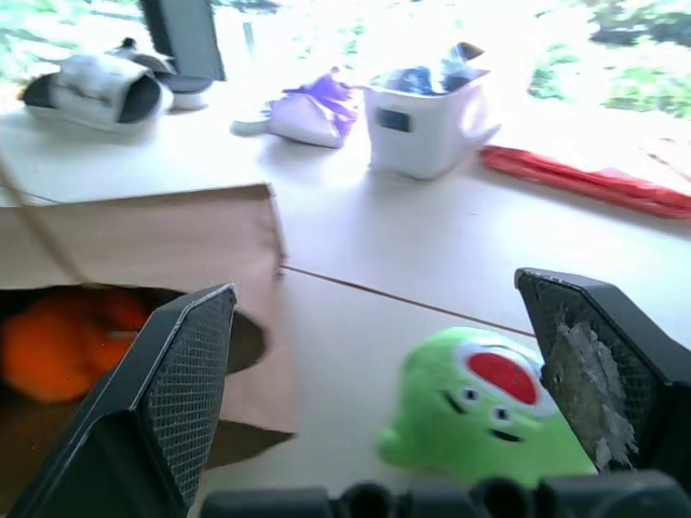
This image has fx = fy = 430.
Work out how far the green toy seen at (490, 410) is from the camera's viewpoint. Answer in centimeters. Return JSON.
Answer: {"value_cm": 18.6}
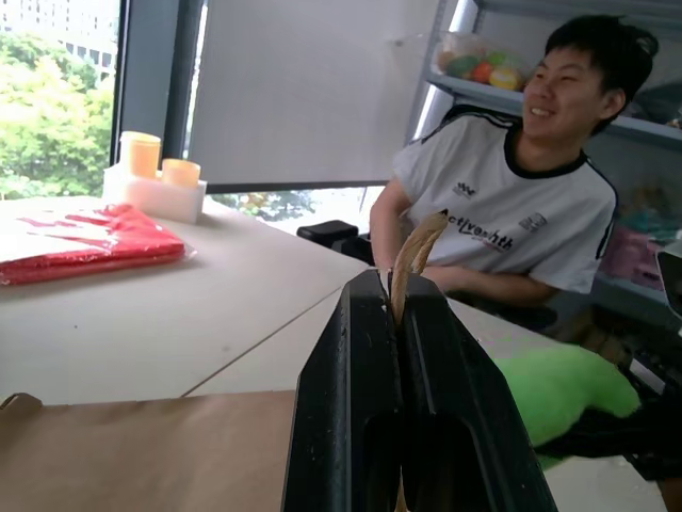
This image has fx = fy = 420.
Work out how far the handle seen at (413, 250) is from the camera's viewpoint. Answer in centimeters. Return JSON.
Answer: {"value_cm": 8.1}
